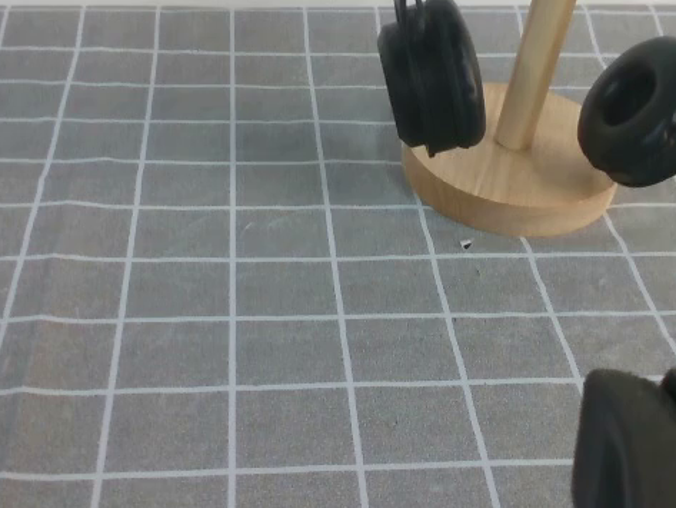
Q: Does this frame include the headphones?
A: yes
